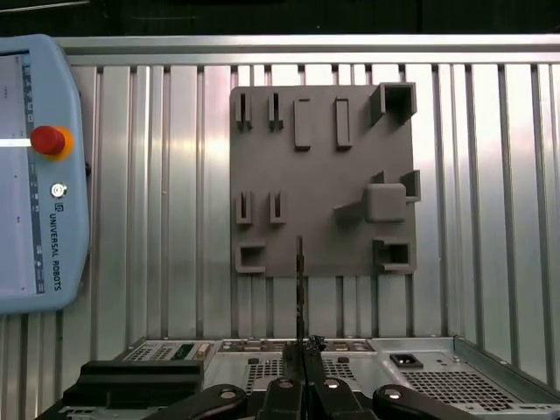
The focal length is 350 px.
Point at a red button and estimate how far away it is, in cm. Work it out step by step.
Position in the image: (47, 140)
Edges: (48, 126), (48, 154)
Size in pixels = 154 - 126 = 28 px
Real size ≈ 2.8 cm
Depth = focal length × real size / size in pixels = 350 × 2.8 / 28 = 35.0 cm
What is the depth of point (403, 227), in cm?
39.1
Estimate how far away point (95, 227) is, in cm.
39.3
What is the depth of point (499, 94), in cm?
40.7
